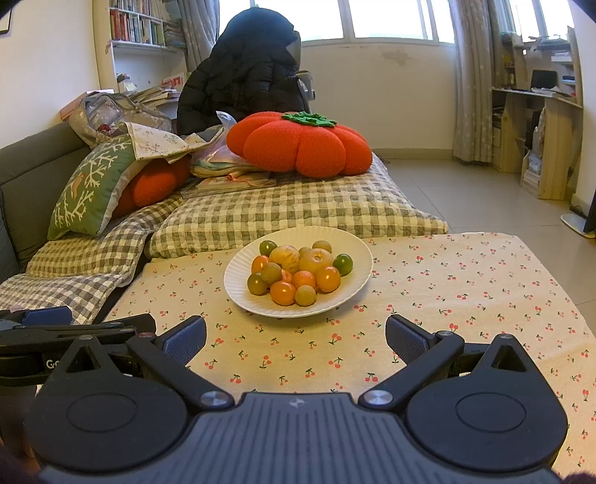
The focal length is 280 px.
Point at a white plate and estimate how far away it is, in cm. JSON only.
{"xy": [350, 294], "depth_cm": 32.5}
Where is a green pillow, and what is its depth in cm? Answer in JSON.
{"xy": [89, 186], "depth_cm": 52.1}
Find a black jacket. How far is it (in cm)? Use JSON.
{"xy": [246, 82], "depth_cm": 112.6}
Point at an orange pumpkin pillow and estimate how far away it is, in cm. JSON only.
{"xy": [298, 149], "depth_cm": 56.6}
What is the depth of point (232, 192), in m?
0.634
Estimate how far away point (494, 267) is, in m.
0.379
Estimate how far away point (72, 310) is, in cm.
36.0
